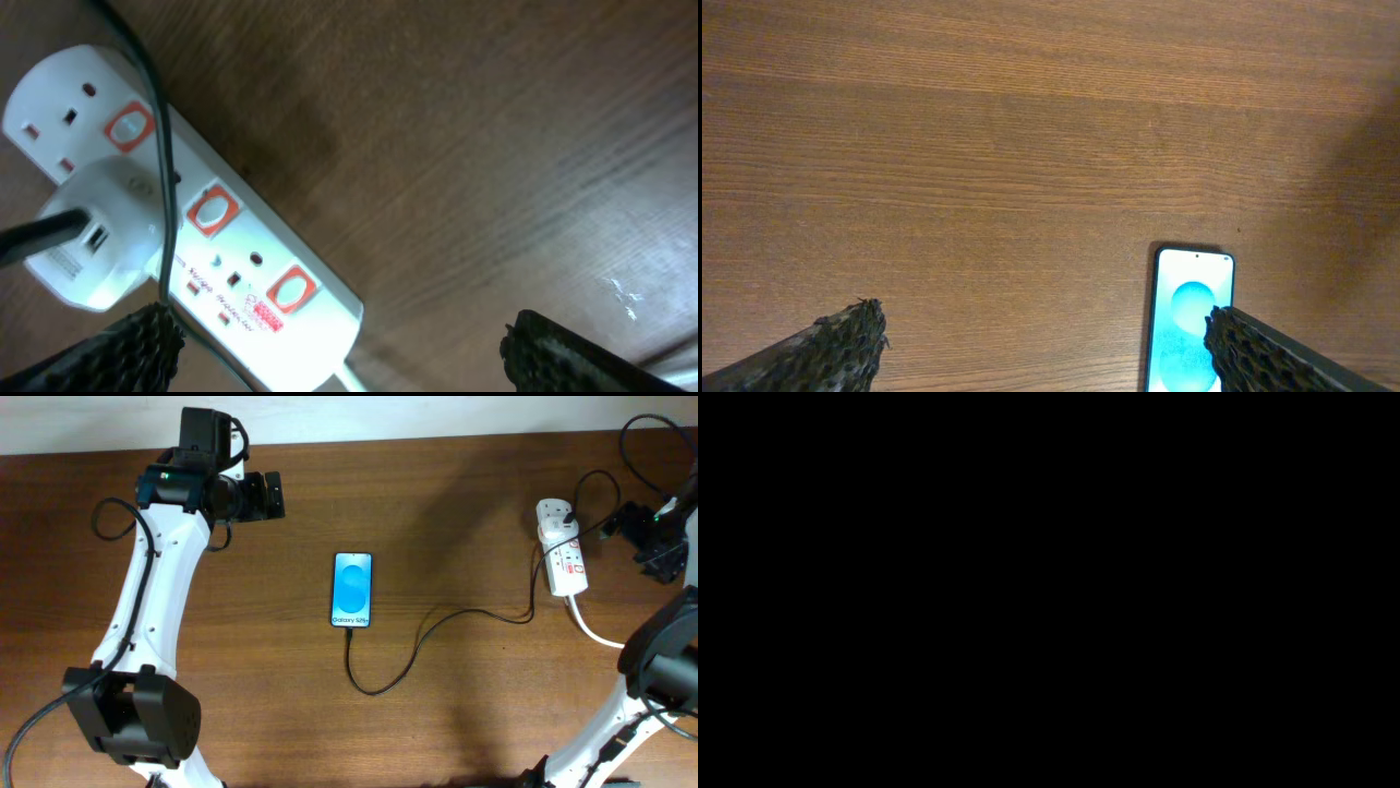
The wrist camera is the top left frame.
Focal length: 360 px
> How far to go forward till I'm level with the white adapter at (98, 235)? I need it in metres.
0.050 m
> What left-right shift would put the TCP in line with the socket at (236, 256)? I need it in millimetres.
left by 55 mm
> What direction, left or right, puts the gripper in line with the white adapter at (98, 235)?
left
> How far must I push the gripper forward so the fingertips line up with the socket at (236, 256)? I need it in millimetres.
74 mm
